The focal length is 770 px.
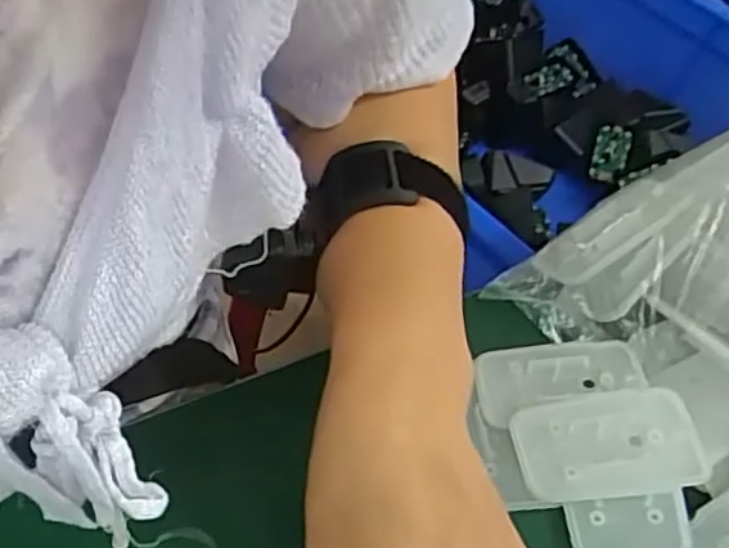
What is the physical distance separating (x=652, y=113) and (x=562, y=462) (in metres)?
0.567

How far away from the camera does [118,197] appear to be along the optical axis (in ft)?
0.615

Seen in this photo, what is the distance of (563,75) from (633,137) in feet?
0.312

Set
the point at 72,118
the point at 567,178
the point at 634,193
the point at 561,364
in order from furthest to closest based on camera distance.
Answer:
the point at 567,178, the point at 634,193, the point at 561,364, the point at 72,118

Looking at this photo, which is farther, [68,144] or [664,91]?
[664,91]

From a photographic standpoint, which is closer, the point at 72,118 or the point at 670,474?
the point at 72,118

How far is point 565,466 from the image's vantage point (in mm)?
329

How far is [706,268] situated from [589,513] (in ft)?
0.394

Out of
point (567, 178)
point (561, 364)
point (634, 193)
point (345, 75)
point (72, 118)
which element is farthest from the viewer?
point (567, 178)

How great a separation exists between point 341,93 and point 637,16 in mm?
584

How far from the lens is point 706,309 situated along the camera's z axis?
364mm

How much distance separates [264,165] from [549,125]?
61.6 centimetres

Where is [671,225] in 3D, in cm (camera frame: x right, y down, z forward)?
(13.2, -1.9, 37.9)

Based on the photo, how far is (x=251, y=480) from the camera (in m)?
0.311

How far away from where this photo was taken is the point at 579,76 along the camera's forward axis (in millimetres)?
846

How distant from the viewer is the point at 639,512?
32.3 centimetres

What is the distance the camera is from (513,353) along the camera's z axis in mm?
370

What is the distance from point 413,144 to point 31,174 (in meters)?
0.181

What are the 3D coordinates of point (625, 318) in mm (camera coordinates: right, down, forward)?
(112, 22, 371)

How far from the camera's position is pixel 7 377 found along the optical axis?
0.572 feet

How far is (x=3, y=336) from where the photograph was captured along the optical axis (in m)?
0.179

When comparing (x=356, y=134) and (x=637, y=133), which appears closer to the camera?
(x=356, y=134)

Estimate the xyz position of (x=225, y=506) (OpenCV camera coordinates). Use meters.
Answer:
(-0.057, 0.096, 0.304)
